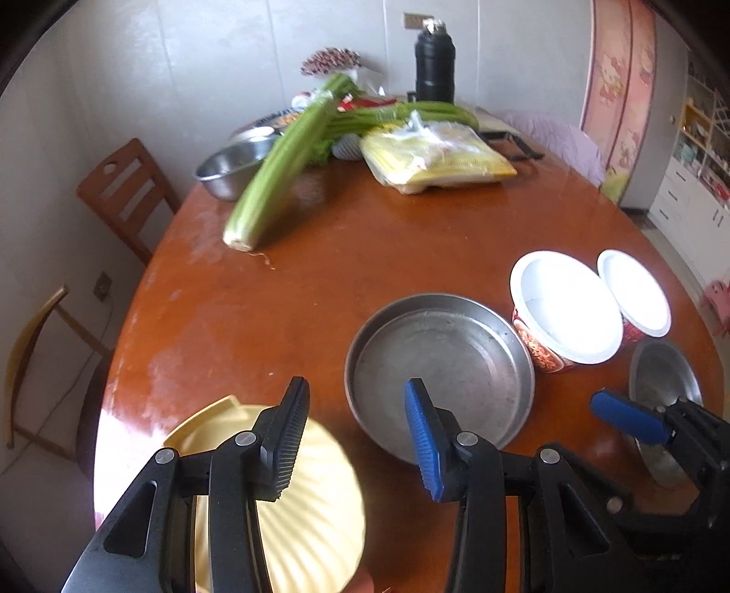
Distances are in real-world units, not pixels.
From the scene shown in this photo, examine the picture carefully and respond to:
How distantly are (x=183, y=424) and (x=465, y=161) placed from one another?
0.435 metres

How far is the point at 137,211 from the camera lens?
0.728m

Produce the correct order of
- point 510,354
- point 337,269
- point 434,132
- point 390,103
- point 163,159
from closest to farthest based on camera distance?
1. point 510,354
2. point 337,269
3. point 434,132
4. point 390,103
5. point 163,159

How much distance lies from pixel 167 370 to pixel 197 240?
20.9 centimetres

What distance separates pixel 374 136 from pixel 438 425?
0.444 metres

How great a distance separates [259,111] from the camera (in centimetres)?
81.2

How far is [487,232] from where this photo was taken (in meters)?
0.307

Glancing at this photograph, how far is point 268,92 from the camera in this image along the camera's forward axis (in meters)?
0.758

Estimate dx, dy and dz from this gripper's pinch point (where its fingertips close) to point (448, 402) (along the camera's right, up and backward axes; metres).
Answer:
(0.065, -0.032, -0.063)

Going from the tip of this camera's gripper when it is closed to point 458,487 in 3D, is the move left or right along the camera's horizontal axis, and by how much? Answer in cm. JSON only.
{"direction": "right", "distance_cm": 2.7}

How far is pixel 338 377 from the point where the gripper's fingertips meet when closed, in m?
0.089

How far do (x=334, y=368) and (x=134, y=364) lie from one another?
23.0cm

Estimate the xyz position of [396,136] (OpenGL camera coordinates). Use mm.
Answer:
(55, 268, -366)

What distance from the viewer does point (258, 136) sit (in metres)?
0.466

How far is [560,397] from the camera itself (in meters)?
0.182

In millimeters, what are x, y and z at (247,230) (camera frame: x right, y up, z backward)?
(-127, 93, -291)

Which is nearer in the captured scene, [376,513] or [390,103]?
[376,513]

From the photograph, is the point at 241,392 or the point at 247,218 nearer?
the point at 241,392

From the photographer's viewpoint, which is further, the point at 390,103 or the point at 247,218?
the point at 390,103

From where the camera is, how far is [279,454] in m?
0.074

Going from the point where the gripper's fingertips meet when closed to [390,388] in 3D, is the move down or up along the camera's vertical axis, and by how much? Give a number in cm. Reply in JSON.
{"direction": "down", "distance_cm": 2.2}

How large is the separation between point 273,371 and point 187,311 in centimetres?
13.9

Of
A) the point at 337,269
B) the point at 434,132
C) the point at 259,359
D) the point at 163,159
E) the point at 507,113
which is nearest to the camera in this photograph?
the point at 259,359

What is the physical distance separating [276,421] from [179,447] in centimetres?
13.2

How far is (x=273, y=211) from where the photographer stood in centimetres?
31.8

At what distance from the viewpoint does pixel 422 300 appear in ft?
0.760

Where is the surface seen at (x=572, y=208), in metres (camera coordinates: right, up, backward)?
(0.348, 0.170, -0.342)
